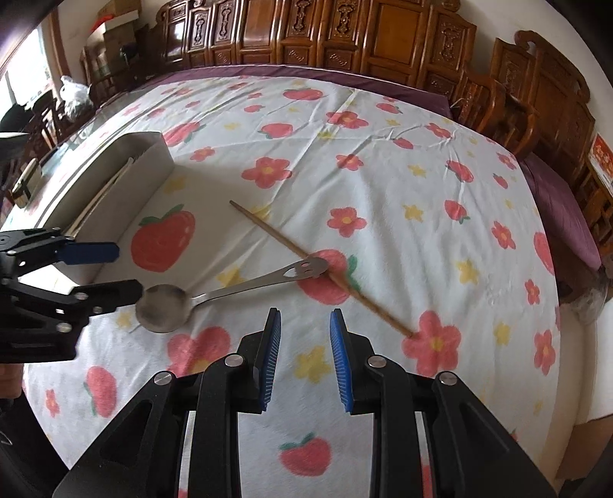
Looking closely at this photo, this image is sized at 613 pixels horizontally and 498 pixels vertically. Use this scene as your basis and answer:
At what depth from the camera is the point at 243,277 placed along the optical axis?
0.191 m

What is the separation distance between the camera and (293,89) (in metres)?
0.406

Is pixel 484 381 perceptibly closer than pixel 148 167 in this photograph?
Yes

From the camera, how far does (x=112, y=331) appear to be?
0.158 metres

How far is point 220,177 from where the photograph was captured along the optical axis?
254mm

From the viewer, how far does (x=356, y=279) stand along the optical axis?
0.629ft

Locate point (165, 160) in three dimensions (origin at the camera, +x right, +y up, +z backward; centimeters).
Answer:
(-17.7, 12.5, -24.4)

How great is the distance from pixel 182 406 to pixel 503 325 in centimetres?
26.1

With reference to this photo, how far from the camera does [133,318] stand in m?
0.167

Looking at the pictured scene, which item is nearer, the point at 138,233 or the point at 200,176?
the point at 138,233

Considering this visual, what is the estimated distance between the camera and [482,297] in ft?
0.594

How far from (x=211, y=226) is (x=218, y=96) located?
38.3cm

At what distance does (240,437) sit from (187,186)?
263mm

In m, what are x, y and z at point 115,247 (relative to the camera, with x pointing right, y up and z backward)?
(-0.165, 0.010, -0.157)

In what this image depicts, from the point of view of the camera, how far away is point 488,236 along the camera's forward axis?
219mm

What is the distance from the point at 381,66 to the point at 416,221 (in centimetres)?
102.2

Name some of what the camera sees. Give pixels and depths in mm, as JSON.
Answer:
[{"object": "chopstick", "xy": [295, 247], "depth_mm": 204}, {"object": "spoon", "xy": [164, 309], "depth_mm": 160}]

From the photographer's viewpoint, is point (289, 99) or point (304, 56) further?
point (304, 56)
